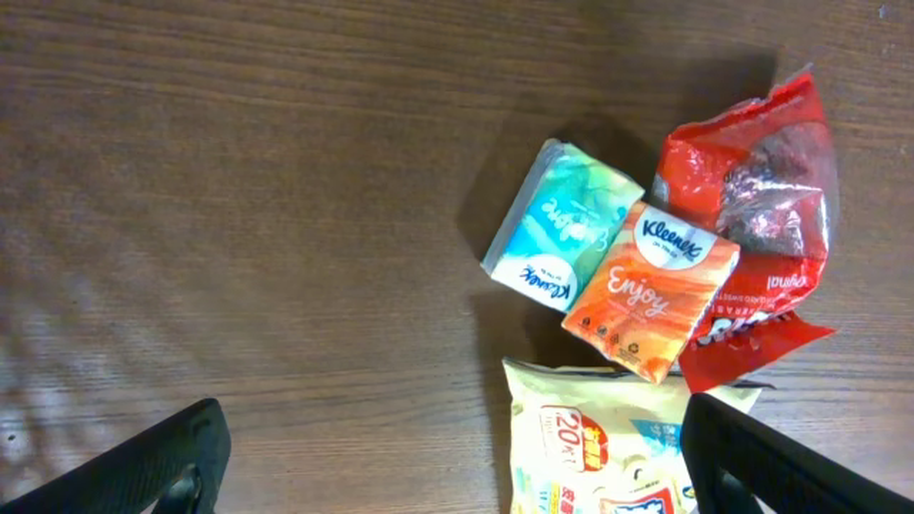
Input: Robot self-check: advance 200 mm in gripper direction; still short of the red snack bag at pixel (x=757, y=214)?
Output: nope
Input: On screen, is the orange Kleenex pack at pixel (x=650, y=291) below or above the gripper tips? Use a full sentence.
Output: The orange Kleenex pack at pixel (x=650, y=291) appears above the gripper tips in the frame.
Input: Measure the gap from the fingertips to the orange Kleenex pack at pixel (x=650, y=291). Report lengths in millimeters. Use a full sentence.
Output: Measured at the fingertips, my distance to the orange Kleenex pack at pixel (x=650, y=291) is 155 mm.
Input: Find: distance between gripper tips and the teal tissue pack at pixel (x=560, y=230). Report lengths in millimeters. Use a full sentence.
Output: The separation between the fingertips and the teal tissue pack at pixel (x=560, y=230) measures 148 mm.
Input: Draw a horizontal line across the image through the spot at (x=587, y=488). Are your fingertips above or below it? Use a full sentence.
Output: In the image, the fingertips are above the spot at (x=587, y=488).
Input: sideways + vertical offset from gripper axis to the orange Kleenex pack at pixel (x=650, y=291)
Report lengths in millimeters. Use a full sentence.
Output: To center the orange Kleenex pack at pixel (x=650, y=291) on the tool axis, the gripper moves 91 mm right and 38 mm down.
